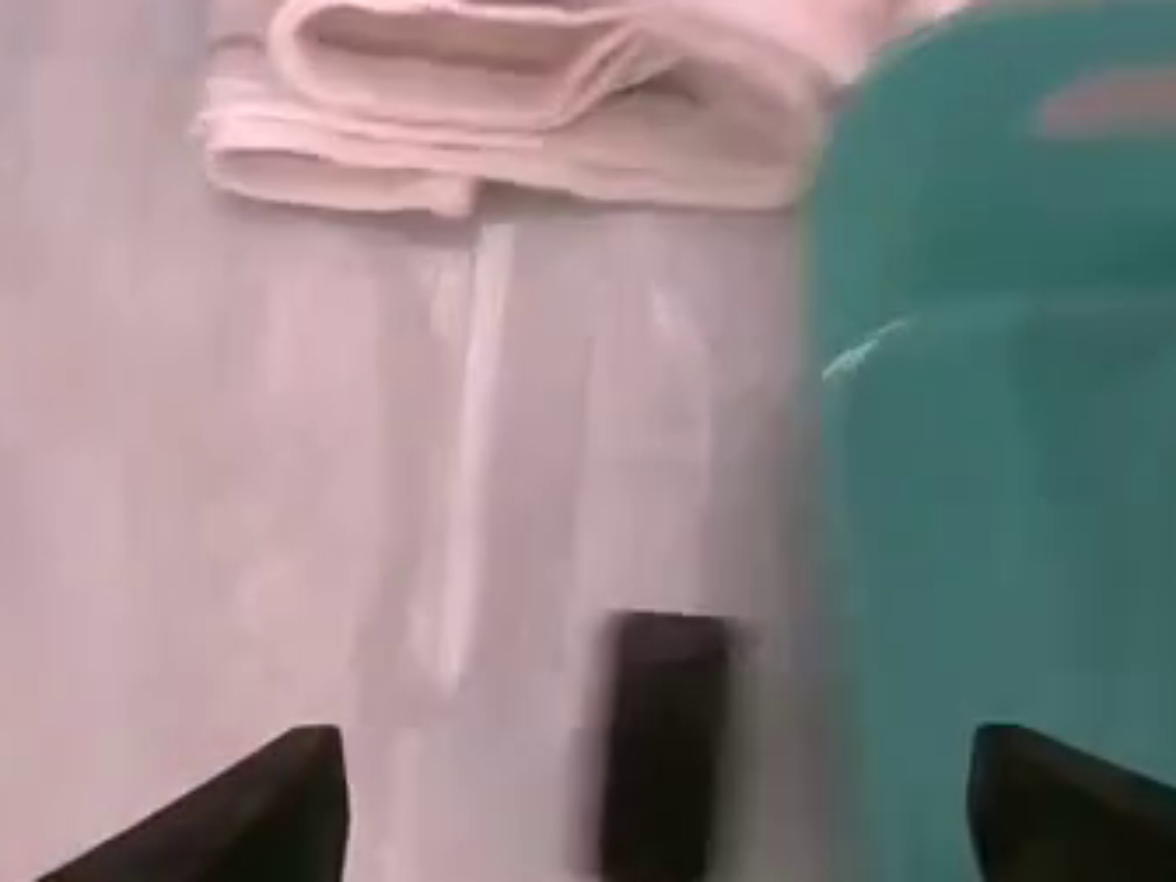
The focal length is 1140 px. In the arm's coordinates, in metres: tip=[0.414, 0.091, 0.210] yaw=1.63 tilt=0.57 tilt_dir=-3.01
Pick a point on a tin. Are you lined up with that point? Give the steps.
Tin: pixel (659, 750)
Where the gripper would land: (635, 794)
Offset right in the picture ≈ 0.007 m
Offset up in the picture ≈ 0.013 m
Picture right, in the arm's axes = (cos(yaw), sin(yaw)) = (cos(1.63), sin(1.63)) = (-0.059, 0.998)
Picture up, in the arm's axes = (-sin(yaw), cos(yaw)) = (-0.998, -0.059)
Move = offset right × picture right + offset up × picture up = 0.007 × (-0.059, 0.998) + 0.013 × (-0.998, -0.059) = (-0.013, 0.006) m
New position = tip + move = (0.414, 0.091) + (-0.013, 0.006) = (0.401, 0.097) m
Distance to move = √((-0.013)² + 0.006²) = 0.014 m
Lined up (within 0.02 m)? 0.014 < 0.02, so yes
